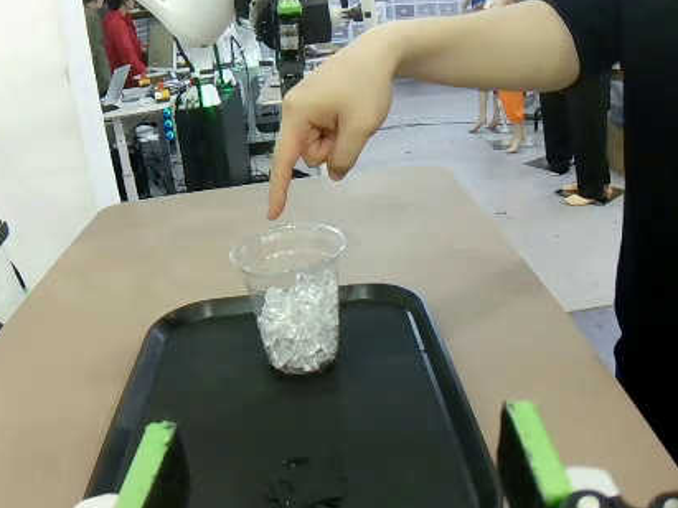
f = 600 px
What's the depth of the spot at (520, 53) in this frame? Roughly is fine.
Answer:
Close to 484 mm.
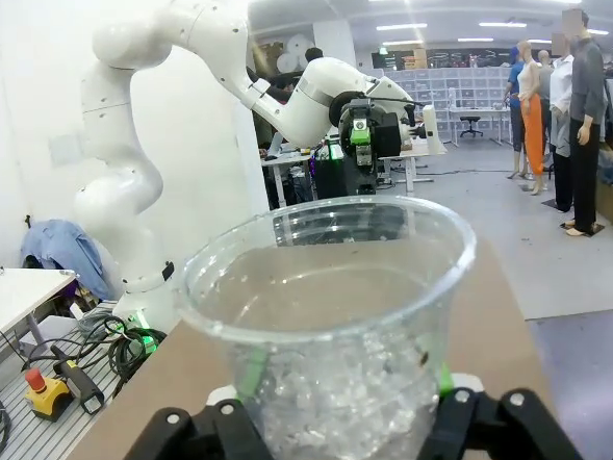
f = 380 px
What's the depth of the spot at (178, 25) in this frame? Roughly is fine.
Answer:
Close to 591 mm.
